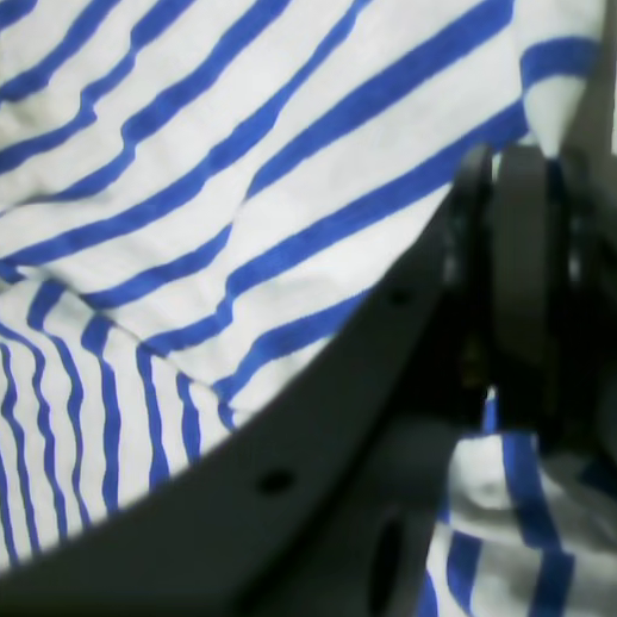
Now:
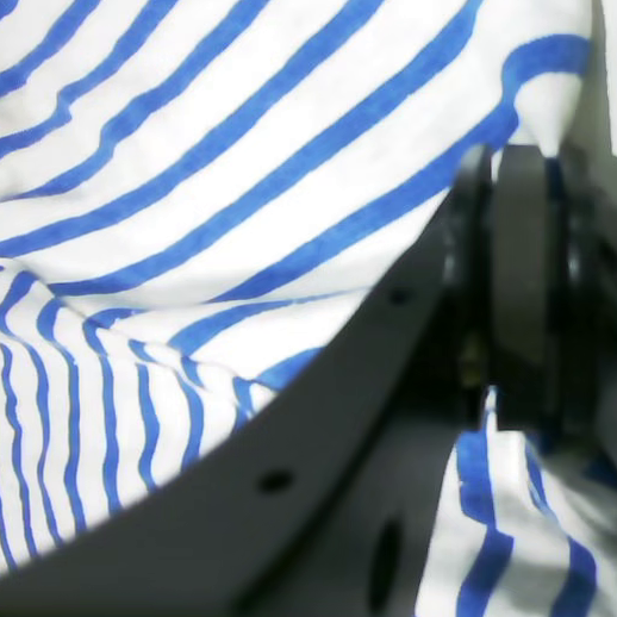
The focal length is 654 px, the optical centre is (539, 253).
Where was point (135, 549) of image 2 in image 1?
on the gripper
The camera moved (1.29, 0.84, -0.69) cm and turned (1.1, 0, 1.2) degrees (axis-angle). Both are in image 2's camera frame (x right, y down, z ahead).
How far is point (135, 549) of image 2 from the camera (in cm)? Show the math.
In image 1: it moves with the camera, so can't triangulate
Depth ≈ 5.0 cm
